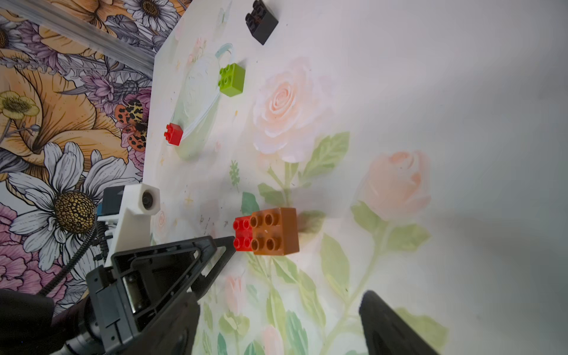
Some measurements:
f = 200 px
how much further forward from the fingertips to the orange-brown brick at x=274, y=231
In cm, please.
8.0cm
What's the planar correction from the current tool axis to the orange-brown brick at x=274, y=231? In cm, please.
0.5cm to the left, 2.7cm down
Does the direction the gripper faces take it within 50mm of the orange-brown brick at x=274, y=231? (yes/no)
yes
